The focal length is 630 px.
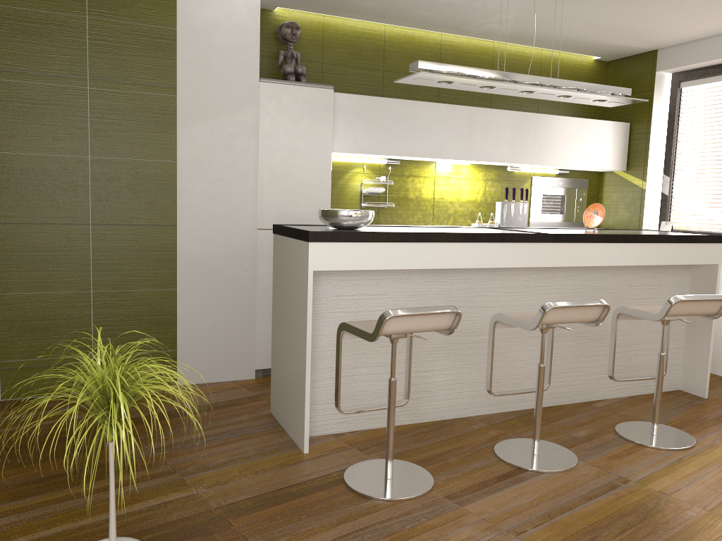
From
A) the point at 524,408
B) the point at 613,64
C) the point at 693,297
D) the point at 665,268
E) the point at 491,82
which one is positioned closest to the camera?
the point at 693,297

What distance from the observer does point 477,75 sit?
364 centimetres

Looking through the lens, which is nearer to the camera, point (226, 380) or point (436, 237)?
point (436, 237)

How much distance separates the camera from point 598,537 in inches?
97.3

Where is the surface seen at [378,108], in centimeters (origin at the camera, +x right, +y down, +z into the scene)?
(13, -122, 471)

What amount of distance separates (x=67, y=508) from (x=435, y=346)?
2.04 meters

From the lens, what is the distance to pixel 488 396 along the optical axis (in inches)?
152

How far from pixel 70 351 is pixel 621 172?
487cm

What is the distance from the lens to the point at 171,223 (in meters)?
4.09

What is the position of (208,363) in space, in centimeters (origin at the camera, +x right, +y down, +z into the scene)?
(-105, 64, 430)

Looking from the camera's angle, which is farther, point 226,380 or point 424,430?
point 226,380

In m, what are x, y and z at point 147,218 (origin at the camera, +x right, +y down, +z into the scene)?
(-1.38, -0.33, 4.02)

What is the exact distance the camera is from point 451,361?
372cm

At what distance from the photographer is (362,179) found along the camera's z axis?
16.7 ft

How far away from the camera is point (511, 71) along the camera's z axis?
552cm

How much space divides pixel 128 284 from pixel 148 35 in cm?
157

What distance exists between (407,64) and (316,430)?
3145 millimetres

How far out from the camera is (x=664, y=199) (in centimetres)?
558

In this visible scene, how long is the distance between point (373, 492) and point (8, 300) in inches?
99.4

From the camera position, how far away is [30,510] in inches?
99.8

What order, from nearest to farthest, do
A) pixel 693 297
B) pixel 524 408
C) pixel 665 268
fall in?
pixel 693 297 < pixel 524 408 < pixel 665 268

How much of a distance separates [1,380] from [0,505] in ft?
4.77
